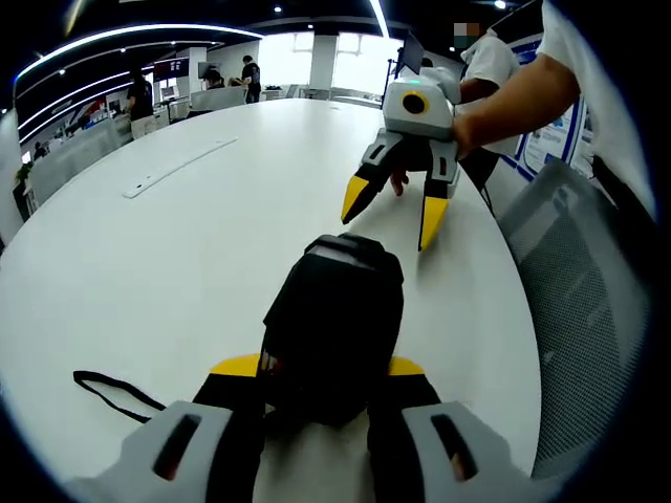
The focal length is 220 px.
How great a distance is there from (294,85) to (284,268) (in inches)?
237.97

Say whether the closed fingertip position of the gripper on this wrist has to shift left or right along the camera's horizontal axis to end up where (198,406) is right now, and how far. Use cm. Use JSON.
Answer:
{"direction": "left", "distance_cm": 4.7}

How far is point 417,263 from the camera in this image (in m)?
0.203

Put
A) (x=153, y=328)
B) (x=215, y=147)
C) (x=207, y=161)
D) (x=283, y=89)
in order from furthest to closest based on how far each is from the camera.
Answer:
(x=283, y=89)
(x=215, y=147)
(x=207, y=161)
(x=153, y=328)

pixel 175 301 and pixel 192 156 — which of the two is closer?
pixel 175 301

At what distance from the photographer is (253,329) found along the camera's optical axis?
0.139m

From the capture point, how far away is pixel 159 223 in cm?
20.6

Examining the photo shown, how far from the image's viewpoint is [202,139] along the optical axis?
1.504 feet

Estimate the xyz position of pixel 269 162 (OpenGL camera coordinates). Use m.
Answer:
(-0.095, 0.159, -0.344)

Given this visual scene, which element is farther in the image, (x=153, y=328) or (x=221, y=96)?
(x=221, y=96)

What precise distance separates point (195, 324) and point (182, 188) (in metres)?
0.232

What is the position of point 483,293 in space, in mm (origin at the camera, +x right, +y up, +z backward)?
(162, -39, -183)

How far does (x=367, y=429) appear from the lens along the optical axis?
0.098 m

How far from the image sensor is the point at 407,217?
262mm

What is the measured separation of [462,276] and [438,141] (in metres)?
0.147

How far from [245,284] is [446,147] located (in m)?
0.237

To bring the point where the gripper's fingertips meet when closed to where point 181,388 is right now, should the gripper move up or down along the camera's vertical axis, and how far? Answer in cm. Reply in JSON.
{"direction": "down", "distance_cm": 2.4}

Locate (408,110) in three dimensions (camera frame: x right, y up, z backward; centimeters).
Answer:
(8.2, 14.4, -17.3)

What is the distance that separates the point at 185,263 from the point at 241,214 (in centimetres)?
8.6

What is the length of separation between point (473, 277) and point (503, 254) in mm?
106

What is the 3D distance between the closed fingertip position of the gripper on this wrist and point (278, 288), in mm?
73

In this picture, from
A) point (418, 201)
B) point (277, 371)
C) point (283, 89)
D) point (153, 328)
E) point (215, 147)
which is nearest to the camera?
point (277, 371)

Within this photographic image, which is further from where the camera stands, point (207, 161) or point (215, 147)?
point (215, 147)

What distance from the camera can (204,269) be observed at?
0.169 meters

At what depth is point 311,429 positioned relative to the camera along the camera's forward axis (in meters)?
0.097

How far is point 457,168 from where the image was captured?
0.599 ft

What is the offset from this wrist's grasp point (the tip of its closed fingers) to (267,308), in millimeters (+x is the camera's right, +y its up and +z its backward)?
(-45, 21, -37)
